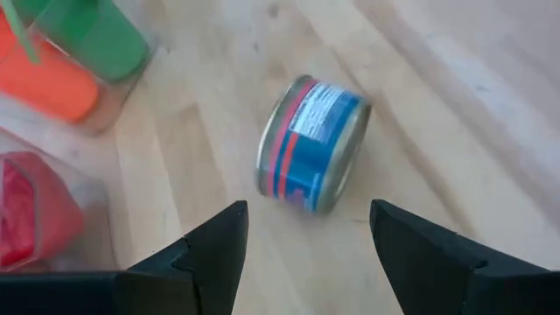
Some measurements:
Looking at the image, does the green bottle at pixel (86, 25) sit to the right of the end effector?
A) No
B) Yes
A
Looking at the image, does the orange bottle at pixel (53, 84) sit to the right of the end effector?
A) Yes
B) No
B
Looking at the image, does the label at pixel (321, 108) sit to the right of the end effector?
A) No
B) Yes
B
Quick sanity check: is the can closer than 1.1 inches to the end effector tips?
A) No
B) Yes
A
What's the along-axis gap between the gripper tips and the orange bottle at pixel (53, 84)?
A) 13 inches
B) 7 inches
B
